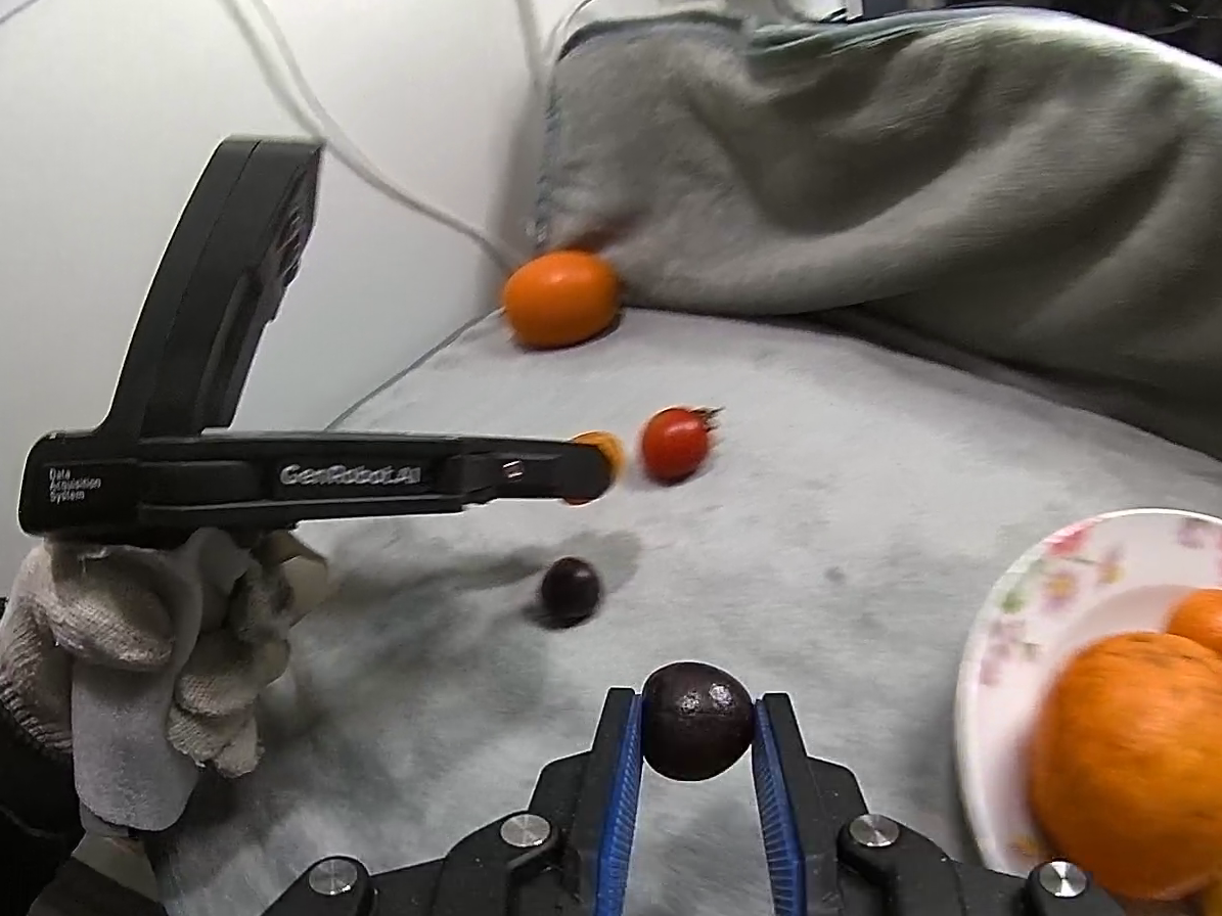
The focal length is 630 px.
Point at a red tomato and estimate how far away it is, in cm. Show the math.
Pixel: (675, 443)
Edges: (669, 482), (680, 407)
Size in pixels = sqrt((680 - 669)^2 + (482 - 407)^2) = 76 px
True size ≈ 3.4 cm
Depth = focal length * true size / size in pixels = 630 * 3.4 / 76 = 28.2 cm
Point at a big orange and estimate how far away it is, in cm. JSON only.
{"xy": [1152, 766], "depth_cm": 9.8}
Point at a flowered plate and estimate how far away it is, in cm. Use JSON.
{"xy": [1113, 573], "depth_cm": 18.3}
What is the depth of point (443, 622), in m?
0.238
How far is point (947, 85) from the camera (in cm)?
22.3
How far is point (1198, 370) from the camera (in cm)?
22.1
